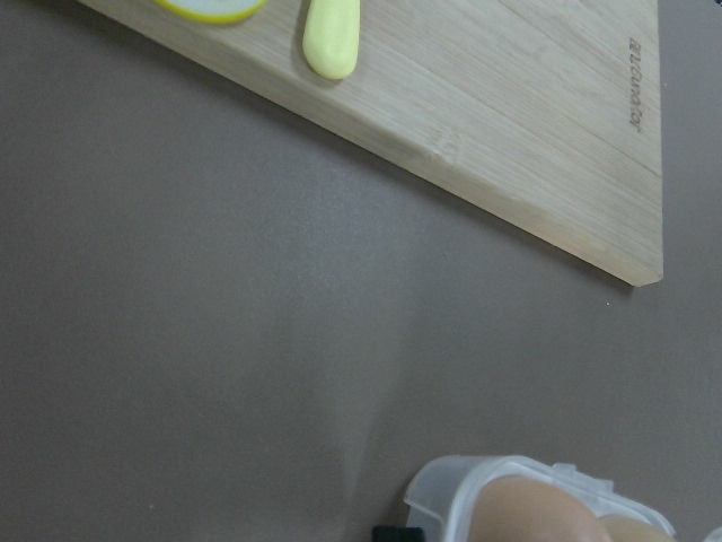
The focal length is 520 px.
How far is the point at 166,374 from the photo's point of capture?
0.17 m

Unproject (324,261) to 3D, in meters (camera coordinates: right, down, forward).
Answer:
(-0.014, -0.005, 0.202)

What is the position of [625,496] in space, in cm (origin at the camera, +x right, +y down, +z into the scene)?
(12.3, 10.4, 24.4)

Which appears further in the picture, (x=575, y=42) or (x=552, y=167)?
(x=575, y=42)

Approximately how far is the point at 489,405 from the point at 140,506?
13.7cm

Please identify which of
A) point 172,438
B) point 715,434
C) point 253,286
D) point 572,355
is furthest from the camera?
point 715,434

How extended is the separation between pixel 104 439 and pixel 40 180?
8.2cm

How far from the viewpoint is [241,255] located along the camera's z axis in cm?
18.7

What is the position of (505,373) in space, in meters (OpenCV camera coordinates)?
(0.063, 0.043, 0.230)

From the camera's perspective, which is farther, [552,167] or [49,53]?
[552,167]

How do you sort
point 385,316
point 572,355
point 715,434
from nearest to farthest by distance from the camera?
point 385,316, point 572,355, point 715,434

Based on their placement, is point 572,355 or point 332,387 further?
point 572,355

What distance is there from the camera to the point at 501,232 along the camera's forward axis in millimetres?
251

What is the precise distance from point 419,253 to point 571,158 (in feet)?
0.34

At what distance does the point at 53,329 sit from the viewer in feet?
0.51

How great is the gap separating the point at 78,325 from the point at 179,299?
0.03 metres

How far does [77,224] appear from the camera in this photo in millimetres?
165

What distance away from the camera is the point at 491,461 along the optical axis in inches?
6.81

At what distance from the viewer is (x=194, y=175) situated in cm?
18.7

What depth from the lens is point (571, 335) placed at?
0.838ft

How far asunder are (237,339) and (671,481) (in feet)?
0.75

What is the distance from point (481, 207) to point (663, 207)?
15.1 centimetres

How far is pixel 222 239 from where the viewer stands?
0.609 ft
